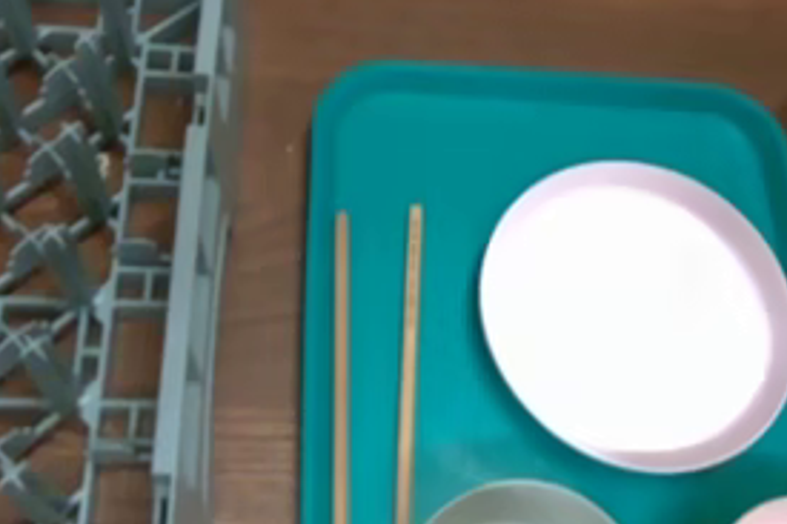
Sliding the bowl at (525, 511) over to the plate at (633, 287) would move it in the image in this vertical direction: up.
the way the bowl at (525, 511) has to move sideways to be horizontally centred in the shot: left.
